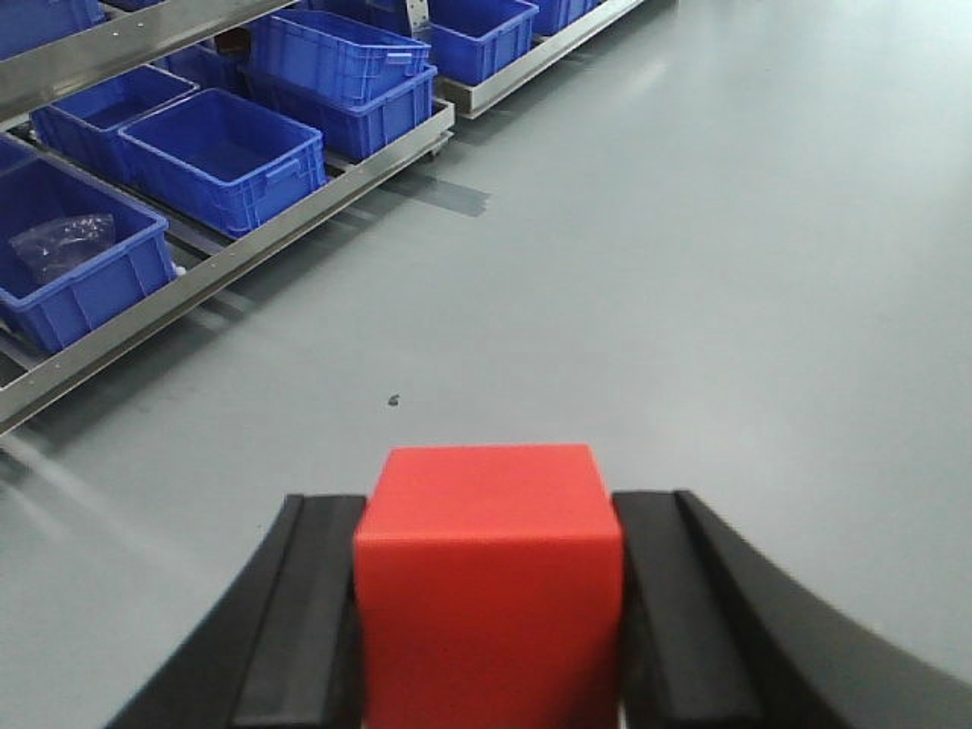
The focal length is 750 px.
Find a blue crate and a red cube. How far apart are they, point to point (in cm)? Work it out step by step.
Blue crate: at (231, 163), depth: about 210.4 cm
Red cube: at (488, 547), depth: about 9.5 cm
Difference in the image plane: about 87.8 cm
Depth difference = 210.4 - 9.5 = 200.9 cm
Straight-line distance = sqrt(difference in the image plane^2 + depth difference^2) = sqrt(87.8^2 + 200.9^2) = 219.2 cm
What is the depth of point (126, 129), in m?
1.925
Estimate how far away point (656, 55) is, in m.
2.921
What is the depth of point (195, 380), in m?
1.743
